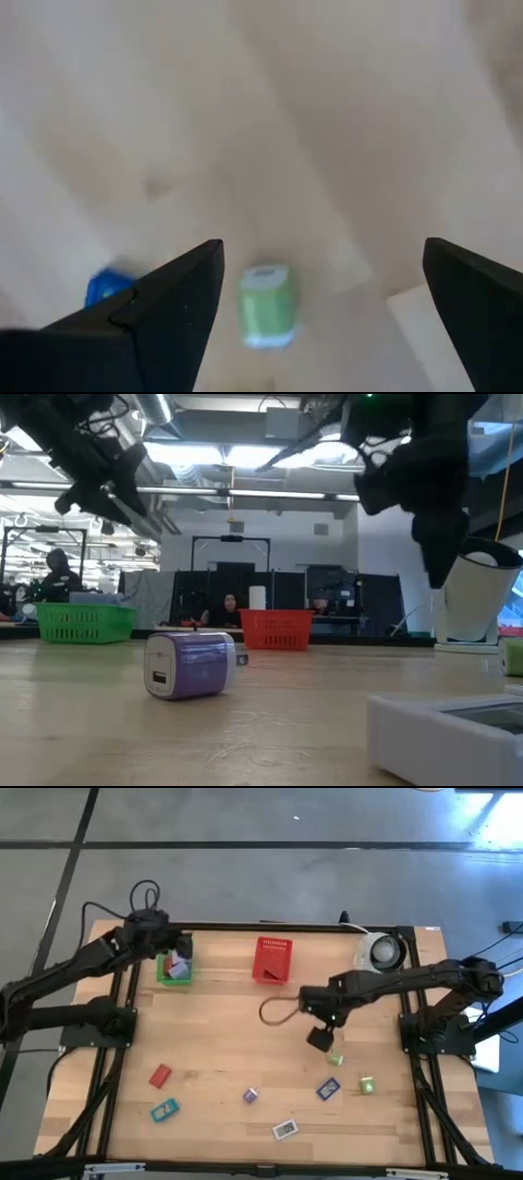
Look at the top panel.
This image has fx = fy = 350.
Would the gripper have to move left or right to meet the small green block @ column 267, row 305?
left
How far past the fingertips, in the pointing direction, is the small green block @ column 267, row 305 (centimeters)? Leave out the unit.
5.7
